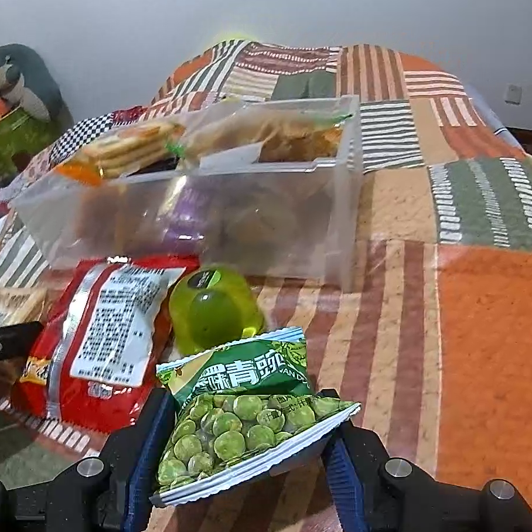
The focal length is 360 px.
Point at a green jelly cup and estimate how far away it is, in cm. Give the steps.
Pixel: (214, 313)
Endpoints: (171, 319), (253, 294)
Size in pixels = sqrt((253 - 171)**2 + (319 - 294)**2) = 86 px
Real size ~ 4.2 cm
Distance = focal length * real size / size in pixels = 360 * 4.2 / 86 = 17.6 cm
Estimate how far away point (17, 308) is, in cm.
19.8
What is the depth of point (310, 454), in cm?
9.3
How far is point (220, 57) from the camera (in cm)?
60.7
